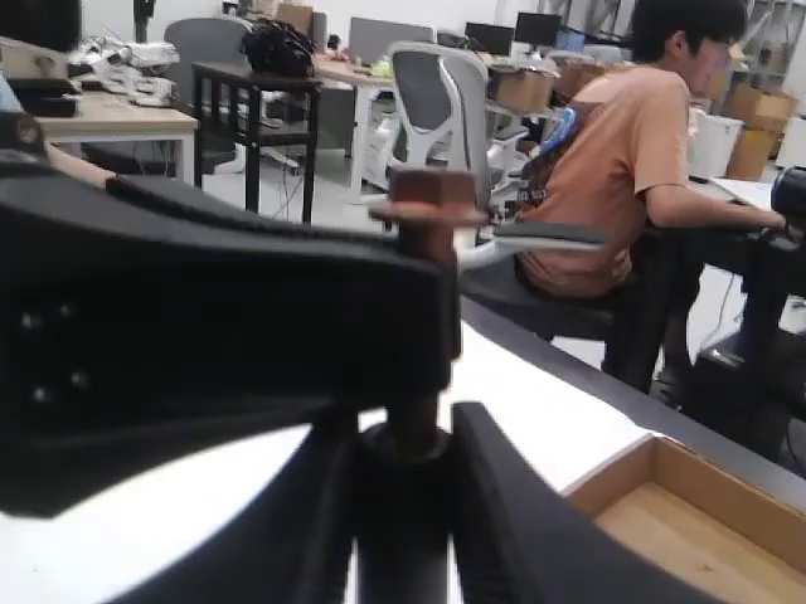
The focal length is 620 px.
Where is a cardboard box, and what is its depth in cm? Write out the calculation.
Pixel: (762, 112)
Opposite edges: (756, 128), (765, 93)
Span in pixels = sqrt((765 - 756)^2 + (128 - 93)^2) = 36 px
Actual span: about 28.4 cm
Distance = focal length * actual span / span in pixels = 620 * 28.4 / 36 = 489.1 cm
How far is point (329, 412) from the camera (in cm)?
10.1
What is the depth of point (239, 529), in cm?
7.4
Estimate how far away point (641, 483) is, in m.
0.504
